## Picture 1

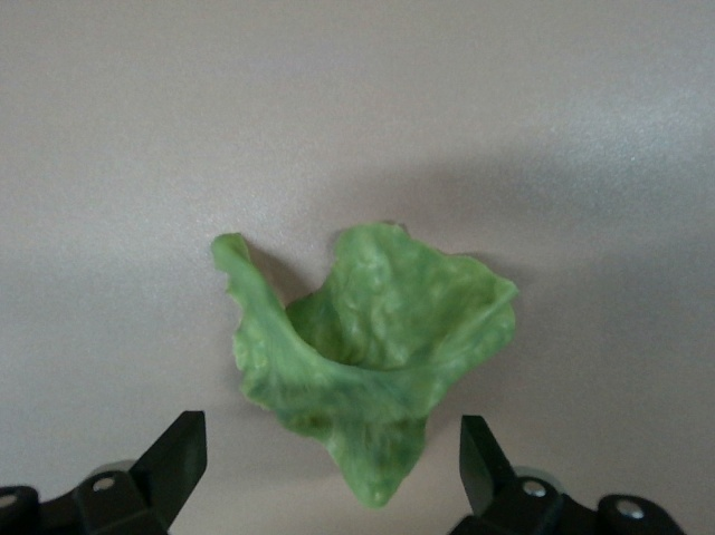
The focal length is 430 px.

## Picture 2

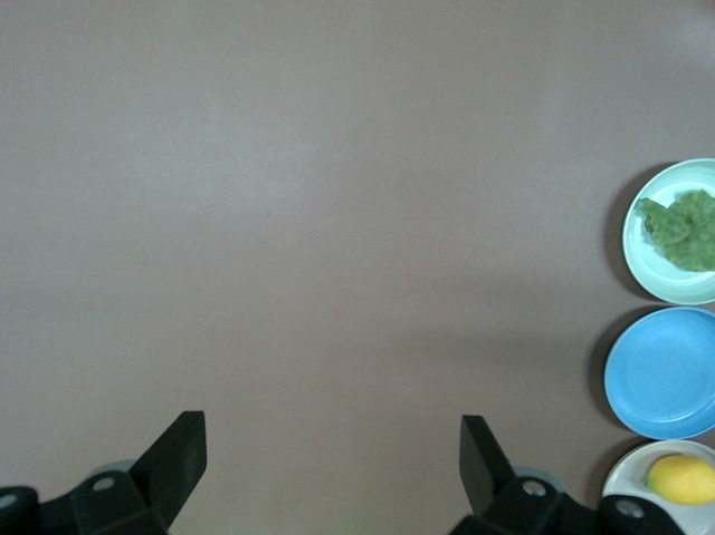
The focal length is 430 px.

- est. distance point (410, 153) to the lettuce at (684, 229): 15.5 inches.
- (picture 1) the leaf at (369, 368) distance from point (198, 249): 3.6 inches.
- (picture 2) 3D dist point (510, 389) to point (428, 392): 4.9 inches.
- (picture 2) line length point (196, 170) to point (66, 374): 14.6 inches.
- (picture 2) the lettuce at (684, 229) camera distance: 23.4 inches.
